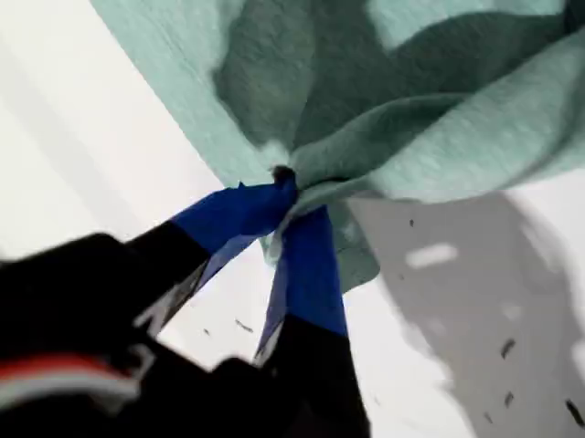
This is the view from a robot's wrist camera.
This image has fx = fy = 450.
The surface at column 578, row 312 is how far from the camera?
7.0 in.
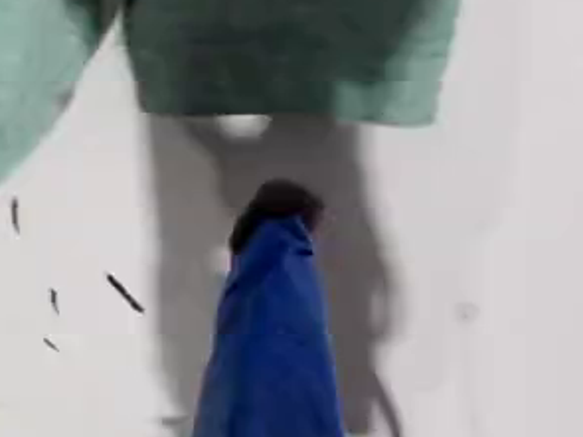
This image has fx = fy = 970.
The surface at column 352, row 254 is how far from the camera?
11.0 in.
